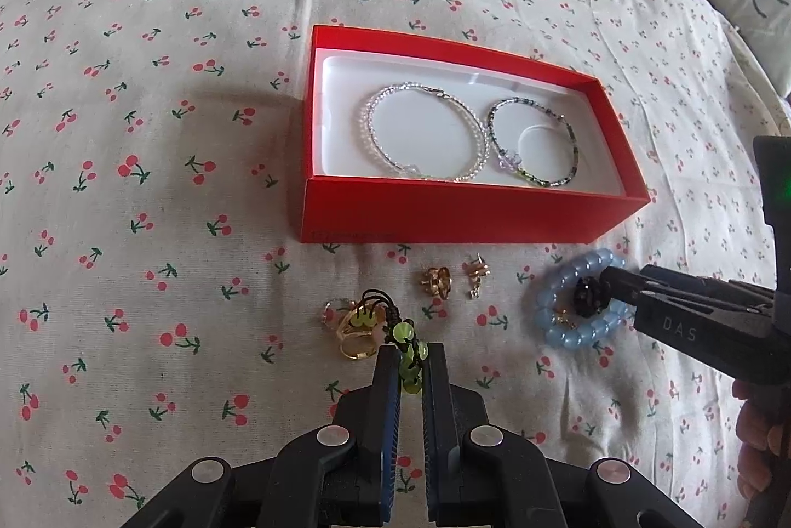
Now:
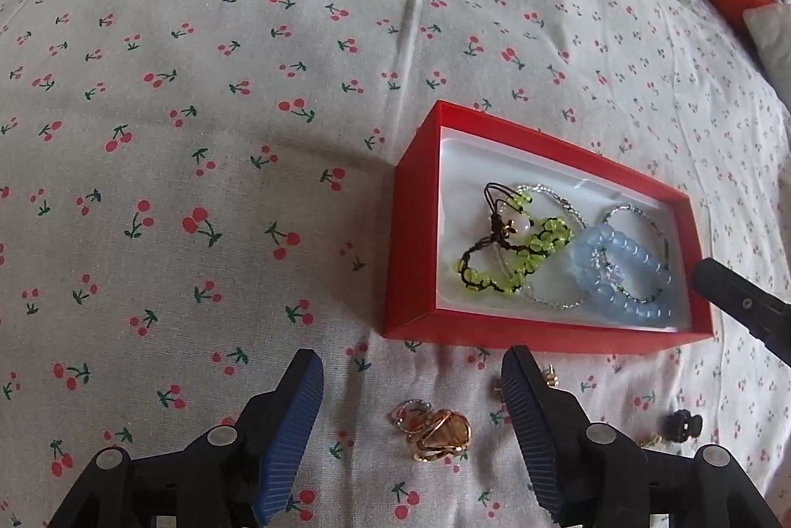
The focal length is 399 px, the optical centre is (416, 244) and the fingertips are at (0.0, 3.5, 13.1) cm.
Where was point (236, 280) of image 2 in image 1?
[164, 209]
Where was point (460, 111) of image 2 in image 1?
[336, 31]
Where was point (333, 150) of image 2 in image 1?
[242, 94]
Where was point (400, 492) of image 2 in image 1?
[333, 391]
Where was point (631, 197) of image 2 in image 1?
[534, 86]
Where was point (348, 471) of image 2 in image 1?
[280, 374]
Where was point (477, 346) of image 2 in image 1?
[397, 243]
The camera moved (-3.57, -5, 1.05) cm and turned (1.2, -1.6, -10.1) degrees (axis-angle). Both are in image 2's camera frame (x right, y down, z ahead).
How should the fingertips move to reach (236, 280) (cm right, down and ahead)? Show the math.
Match in image 1: (164, 209)
Lens distortion: too large to triangulate
Depth ≈ 15.9 cm
Right of the camera ≈ -7.8 cm
Down from the camera ≈ 1.6 cm
From the fingertips = (right, down, depth) - fingertips = (-7.8, 1.6, 15.9) - (0.0, 3.5, 13.1) = (-7.8, -1.9, 2.8) cm
Between the fingers? no
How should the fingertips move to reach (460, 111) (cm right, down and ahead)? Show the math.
Match in image 1: (336, 31)
Lens distortion: too large to triangulate
Depth ≈ 17.0 cm
Right of the camera ≈ 2.0 cm
Down from the camera ≈ -5.9 cm
From the fingertips = (right, down, depth) - fingertips = (2.0, -5.9, 17.0) - (0.0, 3.5, 13.1) = (2.0, -9.4, 3.9) cm
Between the fingers? no
